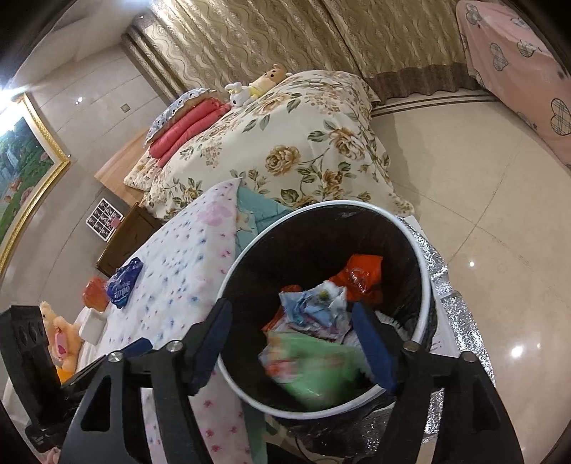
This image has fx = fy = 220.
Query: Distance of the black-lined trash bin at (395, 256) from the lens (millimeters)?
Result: 189
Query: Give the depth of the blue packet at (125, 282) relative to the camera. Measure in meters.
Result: 0.319
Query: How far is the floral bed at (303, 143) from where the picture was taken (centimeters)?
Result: 71.5
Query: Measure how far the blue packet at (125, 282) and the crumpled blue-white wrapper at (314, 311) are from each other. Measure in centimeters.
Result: 34.5
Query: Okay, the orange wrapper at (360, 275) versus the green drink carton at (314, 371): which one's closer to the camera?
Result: green drink carton
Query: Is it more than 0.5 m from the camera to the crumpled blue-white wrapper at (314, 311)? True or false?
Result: False.
